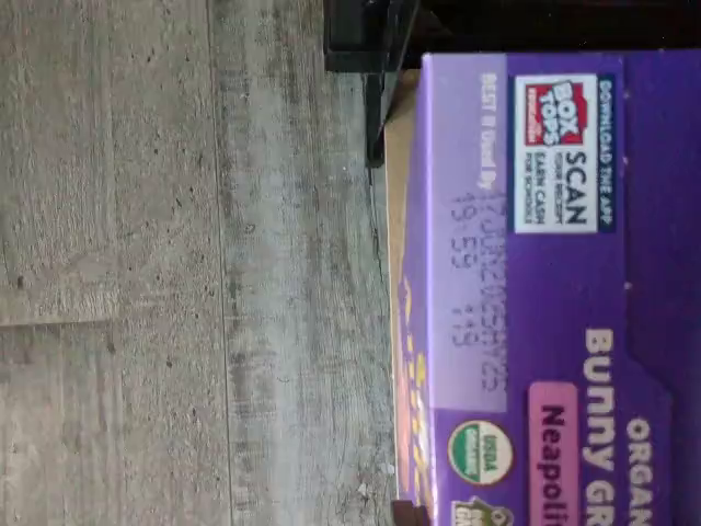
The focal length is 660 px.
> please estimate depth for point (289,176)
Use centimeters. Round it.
38 centimeters.
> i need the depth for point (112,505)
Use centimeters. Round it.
37 centimeters.
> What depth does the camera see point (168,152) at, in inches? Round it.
15 inches.
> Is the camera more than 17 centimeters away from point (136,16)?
Yes.
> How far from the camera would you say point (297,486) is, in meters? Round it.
0.37 meters.
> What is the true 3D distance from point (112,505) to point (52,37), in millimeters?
262 millimeters.
